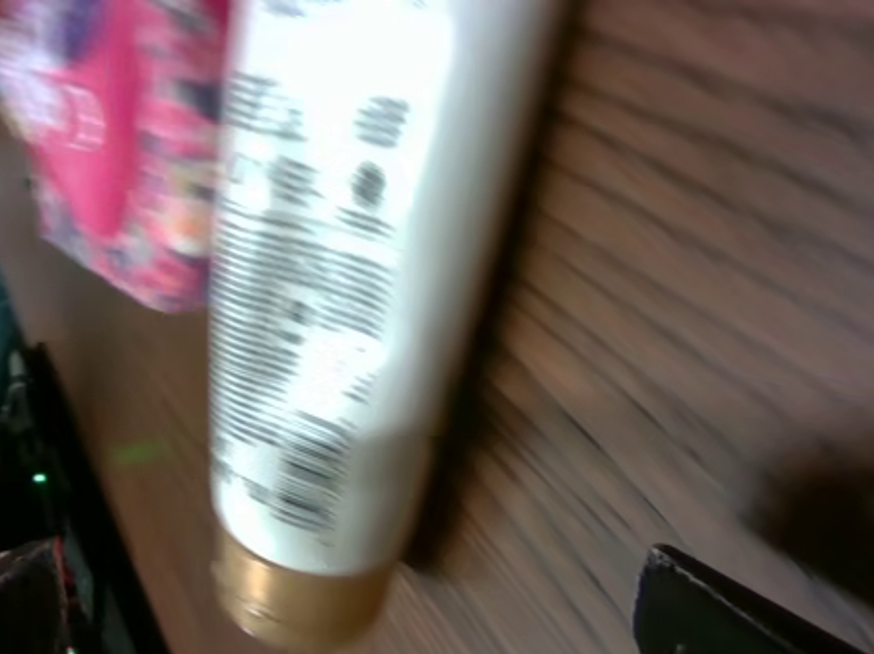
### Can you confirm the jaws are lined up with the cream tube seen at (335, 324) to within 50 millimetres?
yes

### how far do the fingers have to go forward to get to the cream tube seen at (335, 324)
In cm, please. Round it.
4 centimetres

